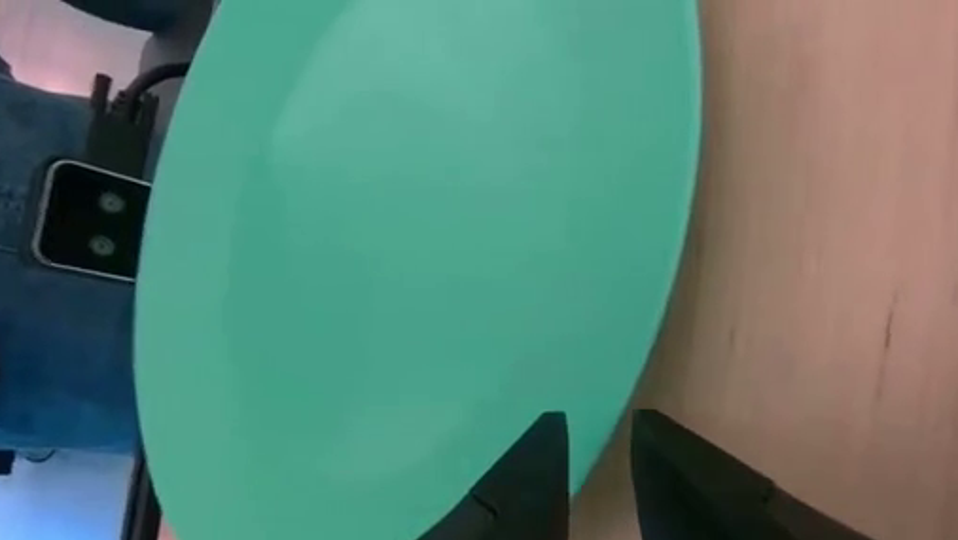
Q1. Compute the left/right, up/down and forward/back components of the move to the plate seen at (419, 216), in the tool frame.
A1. left: 4.7 cm, then up: 2.7 cm, then forward: 7.5 cm

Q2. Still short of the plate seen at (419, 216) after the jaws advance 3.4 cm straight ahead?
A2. yes

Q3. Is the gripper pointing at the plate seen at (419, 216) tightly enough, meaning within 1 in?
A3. no

